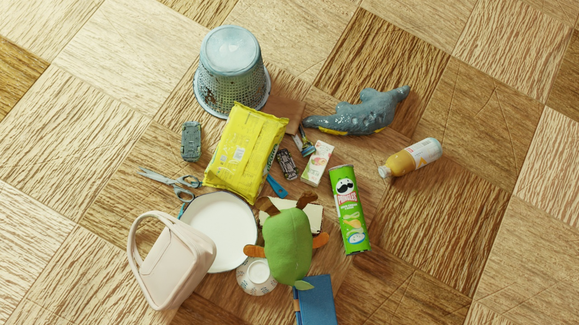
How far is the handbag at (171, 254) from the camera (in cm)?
100.3
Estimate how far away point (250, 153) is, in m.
1.051
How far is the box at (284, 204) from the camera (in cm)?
108.2
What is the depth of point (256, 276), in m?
1.011
